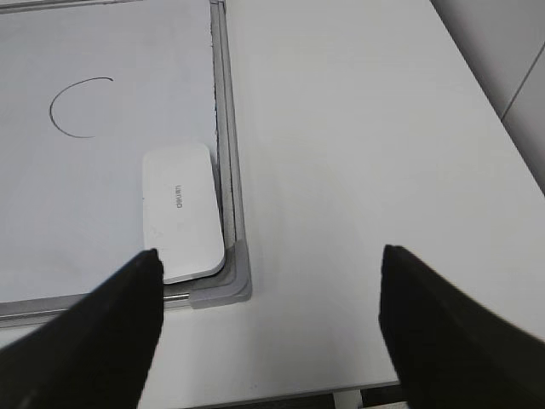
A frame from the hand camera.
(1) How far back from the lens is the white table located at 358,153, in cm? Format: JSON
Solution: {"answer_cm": 38.4}
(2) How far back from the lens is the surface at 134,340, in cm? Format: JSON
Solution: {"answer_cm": 9.8}
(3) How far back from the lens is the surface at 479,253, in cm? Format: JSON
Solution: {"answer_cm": 31.6}
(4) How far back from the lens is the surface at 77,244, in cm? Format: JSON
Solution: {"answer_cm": 32.8}
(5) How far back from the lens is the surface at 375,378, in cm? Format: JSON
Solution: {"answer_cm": 26.3}
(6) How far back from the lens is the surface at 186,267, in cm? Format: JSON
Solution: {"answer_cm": 28.7}
